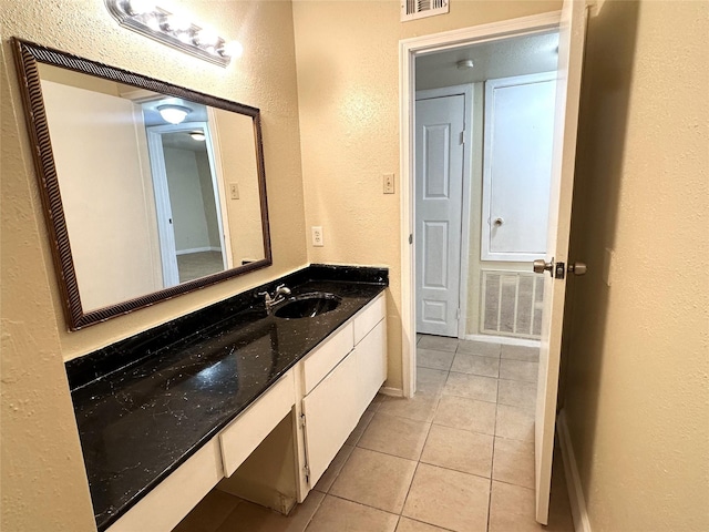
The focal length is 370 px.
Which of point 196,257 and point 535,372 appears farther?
point 535,372

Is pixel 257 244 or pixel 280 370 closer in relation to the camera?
pixel 280 370

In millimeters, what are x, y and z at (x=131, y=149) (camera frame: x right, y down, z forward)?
(-781, -409, 1289)

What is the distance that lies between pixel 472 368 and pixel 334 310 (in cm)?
149

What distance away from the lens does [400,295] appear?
87.6 inches

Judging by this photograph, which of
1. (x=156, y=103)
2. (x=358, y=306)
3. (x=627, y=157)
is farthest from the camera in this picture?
(x=358, y=306)

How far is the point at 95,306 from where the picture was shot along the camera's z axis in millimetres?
1162

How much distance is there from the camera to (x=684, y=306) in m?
0.75

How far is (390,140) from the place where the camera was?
80.7 inches

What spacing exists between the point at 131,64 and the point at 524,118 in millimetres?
2600

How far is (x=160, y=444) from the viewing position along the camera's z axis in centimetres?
86

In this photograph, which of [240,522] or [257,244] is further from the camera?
[257,244]

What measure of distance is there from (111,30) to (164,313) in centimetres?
96

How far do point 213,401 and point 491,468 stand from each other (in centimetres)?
140

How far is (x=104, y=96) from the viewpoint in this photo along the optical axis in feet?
3.89

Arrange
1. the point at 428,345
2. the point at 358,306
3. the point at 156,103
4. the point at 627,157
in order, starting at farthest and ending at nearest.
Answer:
the point at 428,345 > the point at 358,306 > the point at 156,103 > the point at 627,157

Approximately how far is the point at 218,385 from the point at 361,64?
178cm

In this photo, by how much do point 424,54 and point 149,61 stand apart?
53.5 inches

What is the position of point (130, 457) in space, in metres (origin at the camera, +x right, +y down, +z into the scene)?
(-0.50, 0.43, 0.83)

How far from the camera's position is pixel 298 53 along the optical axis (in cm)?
213

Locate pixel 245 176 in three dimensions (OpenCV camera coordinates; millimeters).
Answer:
(-535, -437, 1806)

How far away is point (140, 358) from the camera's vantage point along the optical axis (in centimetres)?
130

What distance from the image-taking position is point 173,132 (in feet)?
4.74
